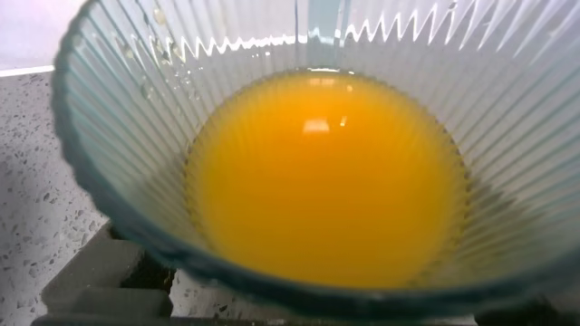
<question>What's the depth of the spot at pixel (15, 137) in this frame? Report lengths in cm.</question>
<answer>I'd estimate 17.4cm.</answer>
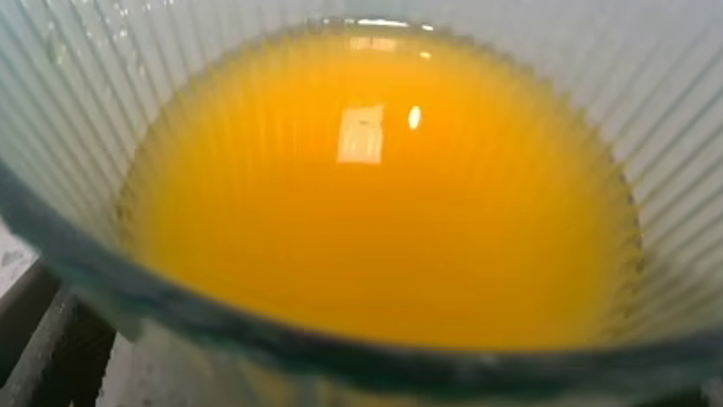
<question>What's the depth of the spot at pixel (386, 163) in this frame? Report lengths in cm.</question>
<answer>I'd estimate 15.1cm.</answer>
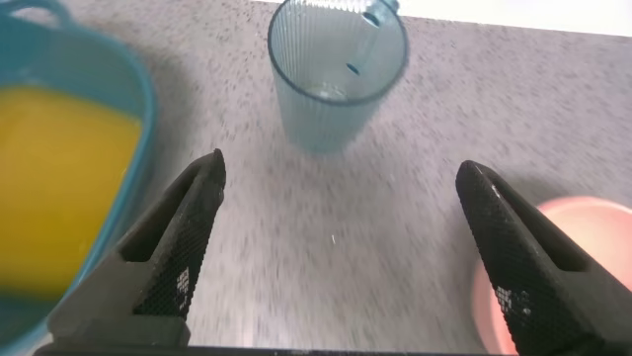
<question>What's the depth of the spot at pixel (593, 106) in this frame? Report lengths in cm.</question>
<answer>I'd estimate 32.4cm.</answer>
